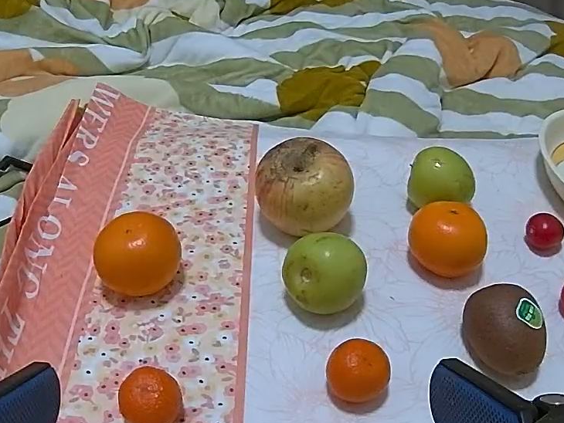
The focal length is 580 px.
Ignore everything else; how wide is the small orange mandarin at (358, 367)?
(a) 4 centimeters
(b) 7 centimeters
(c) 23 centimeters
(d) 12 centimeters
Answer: (a)
